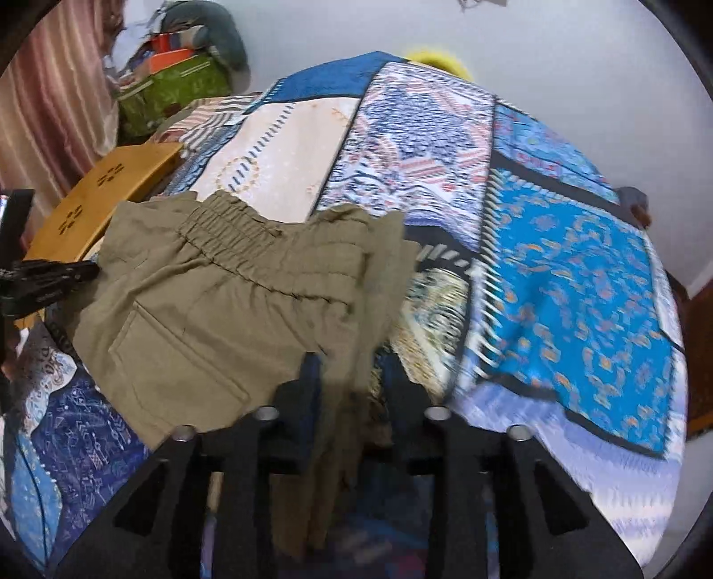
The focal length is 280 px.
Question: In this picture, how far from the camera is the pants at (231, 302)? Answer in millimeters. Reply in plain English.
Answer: The pants at (231, 302) has a depth from the camera of 152 mm.

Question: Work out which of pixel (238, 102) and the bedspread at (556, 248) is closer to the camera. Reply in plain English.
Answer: Between the bedspread at (556, 248) and pixel (238, 102), the nearer to the camera turns out to be the bedspread at (556, 248).

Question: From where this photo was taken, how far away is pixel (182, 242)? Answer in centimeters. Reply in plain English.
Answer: The depth of pixel (182, 242) is 18.2 cm.

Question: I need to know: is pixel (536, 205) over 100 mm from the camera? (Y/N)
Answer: Y

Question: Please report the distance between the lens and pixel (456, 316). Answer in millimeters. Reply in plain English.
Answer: Along the camera's viewing axis, pixel (456, 316) is 148 mm out.

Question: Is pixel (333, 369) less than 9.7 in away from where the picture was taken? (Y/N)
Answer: Y

